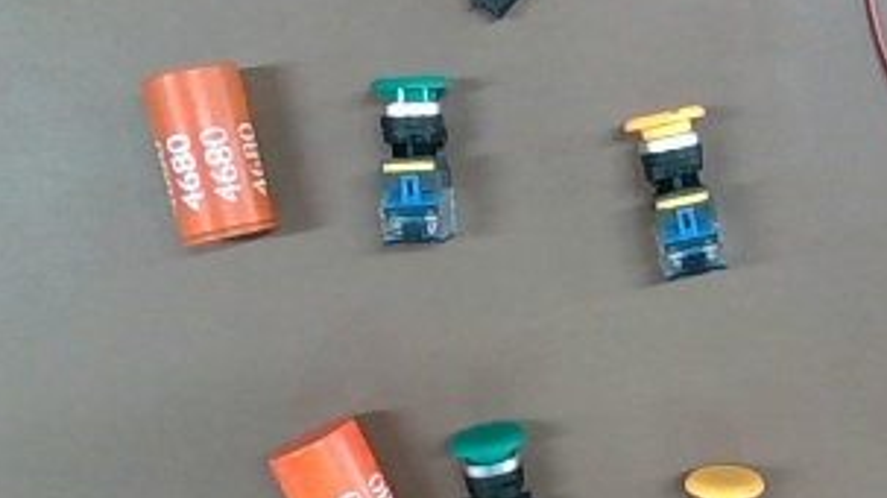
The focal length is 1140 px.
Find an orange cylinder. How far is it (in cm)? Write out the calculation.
Position in the image: (206, 139)
Edge pixels: (189, 69), (230, 237)
Apparent size = sqrt((230 - 189)**2 + (237 - 69)**2) = 173 px
Actual size ~ 7.9 cm
Depth = focal length * actual size / apparent size = 1140 * 7.9 / 173 = 52.1 cm
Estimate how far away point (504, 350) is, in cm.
57.5
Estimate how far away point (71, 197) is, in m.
0.56
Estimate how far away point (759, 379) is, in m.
0.57
